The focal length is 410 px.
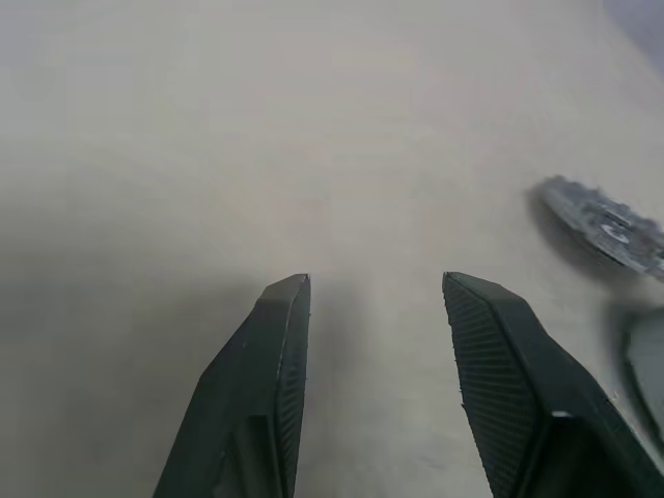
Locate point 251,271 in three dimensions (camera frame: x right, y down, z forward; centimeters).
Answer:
(-2.4, 0.6, 11.7)

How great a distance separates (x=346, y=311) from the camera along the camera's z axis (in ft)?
0.391

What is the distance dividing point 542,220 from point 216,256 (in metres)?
0.151

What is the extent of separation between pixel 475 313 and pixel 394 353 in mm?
42

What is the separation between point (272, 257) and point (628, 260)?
151 millimetres

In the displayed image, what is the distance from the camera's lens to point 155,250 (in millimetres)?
110

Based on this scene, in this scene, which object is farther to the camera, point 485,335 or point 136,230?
point 136,230

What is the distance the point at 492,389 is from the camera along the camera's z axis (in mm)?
69

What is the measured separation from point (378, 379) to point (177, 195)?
79mm

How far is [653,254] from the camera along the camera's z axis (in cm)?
17.0

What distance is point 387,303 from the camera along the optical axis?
0.126 m

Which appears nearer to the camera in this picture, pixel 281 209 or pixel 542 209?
pixel 281 209

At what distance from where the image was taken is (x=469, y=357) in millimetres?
81

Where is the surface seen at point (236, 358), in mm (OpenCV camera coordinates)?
(-16, 17, 66)

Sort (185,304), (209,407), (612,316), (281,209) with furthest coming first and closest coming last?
(612,316) > (281,209) > (185,304) > (209,407)

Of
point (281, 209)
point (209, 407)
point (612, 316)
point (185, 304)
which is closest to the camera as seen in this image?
point (209, 407)

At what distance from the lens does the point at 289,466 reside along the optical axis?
67 mm

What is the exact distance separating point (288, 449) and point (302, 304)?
2.9 cm

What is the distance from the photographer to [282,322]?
0.072 metres

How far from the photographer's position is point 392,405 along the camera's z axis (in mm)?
103

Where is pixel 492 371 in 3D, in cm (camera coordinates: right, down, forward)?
(2.7, 2.1, 7.0)

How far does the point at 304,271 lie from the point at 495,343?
66mm

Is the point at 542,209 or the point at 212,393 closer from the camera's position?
the point at 212,393
